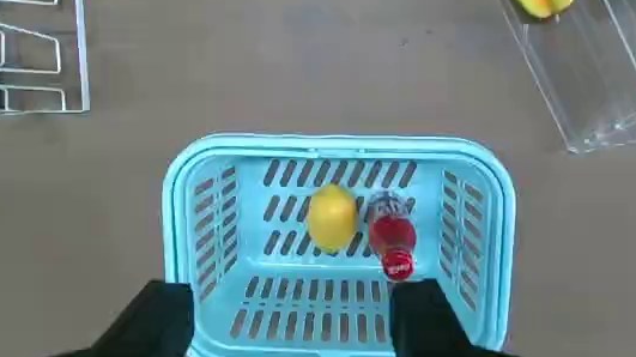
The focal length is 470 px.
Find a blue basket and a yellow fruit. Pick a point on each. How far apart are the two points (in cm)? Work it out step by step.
Blue basket: at (285, 309), depth ≈ 52.7 cm
Yellow fruit: at (333, 217), depth ≈ 54.7 cm
Offset in the image plane ≈ 11.6 cm
Depth offset = 54.7 - 52.7 = 2.0 cm
Straight-line distance = sqrt(offset in the image plane^2 + depth offset^2) = sqrt(11.6^2 + 2.0^2) = 11.8 cm
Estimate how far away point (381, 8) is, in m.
0.57
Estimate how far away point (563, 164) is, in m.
0.58
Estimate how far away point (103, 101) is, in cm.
60.3
